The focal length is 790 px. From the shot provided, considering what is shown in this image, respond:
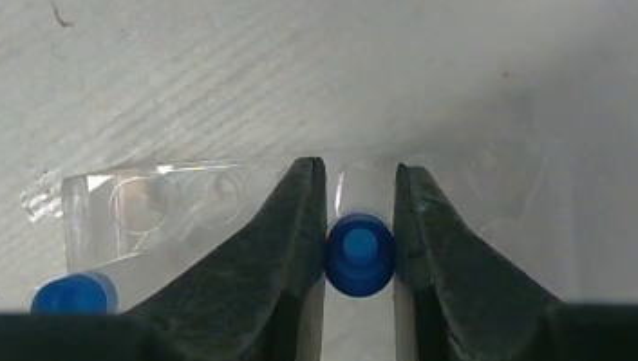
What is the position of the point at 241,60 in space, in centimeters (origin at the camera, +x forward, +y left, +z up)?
(23.9, 2.3, 3.7)

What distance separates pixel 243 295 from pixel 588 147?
6.95 inches

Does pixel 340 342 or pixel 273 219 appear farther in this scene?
pixel 340 342

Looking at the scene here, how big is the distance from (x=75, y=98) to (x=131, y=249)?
49 mm

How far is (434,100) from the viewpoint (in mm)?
237

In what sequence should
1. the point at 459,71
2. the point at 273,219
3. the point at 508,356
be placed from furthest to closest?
the point at 459,71, the point at 273,219, the point at 508,356

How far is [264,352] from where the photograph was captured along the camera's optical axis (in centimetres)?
6.7

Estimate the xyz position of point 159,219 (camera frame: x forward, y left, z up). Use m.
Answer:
(0.244, 0.047, -0.011)

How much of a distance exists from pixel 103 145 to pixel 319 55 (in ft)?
0.231

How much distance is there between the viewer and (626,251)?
239mm

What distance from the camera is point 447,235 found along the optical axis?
0.105 m

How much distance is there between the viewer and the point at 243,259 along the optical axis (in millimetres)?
98

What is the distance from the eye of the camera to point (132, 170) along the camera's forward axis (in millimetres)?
243

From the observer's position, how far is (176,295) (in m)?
0.088

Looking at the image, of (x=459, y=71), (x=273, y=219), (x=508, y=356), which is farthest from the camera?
(x=459, y=71)

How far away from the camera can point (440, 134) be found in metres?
0.238

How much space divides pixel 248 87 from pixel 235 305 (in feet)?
0.531

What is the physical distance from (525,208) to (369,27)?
73 millimetres

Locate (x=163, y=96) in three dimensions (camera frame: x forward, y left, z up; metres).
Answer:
(0.241, 0.047, 0.026)

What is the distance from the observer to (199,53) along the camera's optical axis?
23.9 centimetres

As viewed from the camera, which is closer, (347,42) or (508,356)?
(508,356)

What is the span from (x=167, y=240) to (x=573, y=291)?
0.408ft

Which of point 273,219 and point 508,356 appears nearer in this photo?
point 508,356
